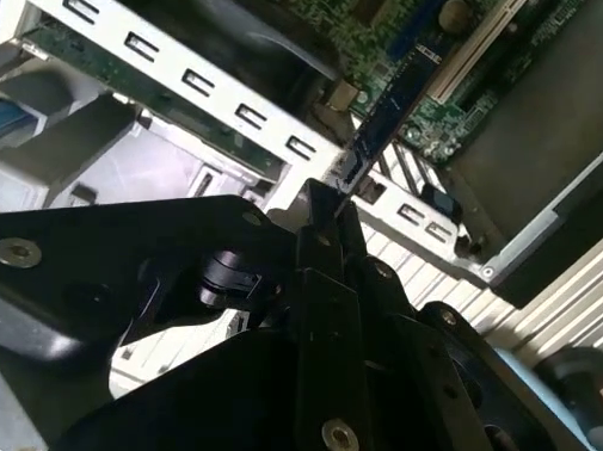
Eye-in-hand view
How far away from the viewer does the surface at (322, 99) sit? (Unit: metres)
Roughly 0.301m.
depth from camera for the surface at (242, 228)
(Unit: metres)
Estimated at 0.109m.
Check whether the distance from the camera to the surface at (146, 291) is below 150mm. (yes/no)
yes
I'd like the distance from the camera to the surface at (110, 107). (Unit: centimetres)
Estimated at 33.0cm.
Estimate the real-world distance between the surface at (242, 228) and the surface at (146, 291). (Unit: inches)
Somewhere around 1.1in.
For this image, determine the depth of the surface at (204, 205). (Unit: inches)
Somewhere near 4.3in.
